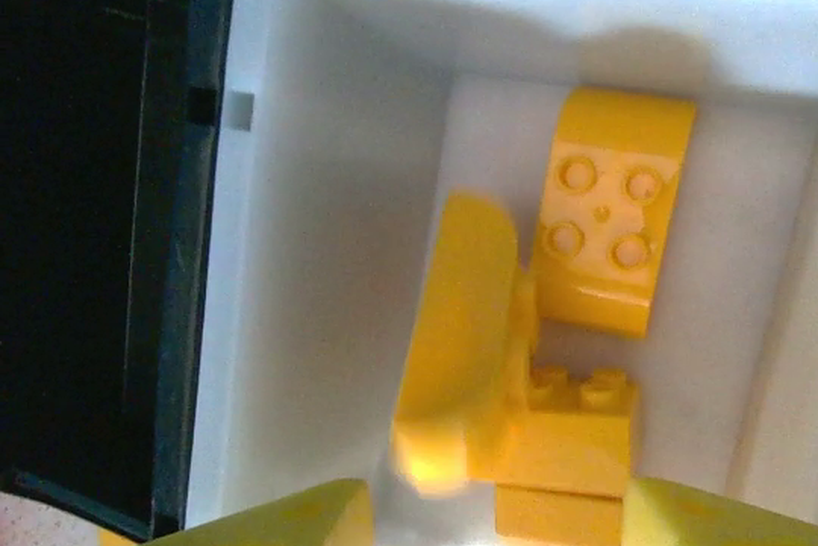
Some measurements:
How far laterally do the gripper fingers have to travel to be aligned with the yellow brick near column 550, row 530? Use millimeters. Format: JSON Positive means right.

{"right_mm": 14}

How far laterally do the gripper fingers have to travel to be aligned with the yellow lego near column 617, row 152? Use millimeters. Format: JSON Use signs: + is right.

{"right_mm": 29}

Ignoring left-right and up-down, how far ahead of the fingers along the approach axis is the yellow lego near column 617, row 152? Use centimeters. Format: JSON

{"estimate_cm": 7.3}

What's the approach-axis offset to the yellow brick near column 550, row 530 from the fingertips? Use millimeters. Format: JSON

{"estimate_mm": 37}

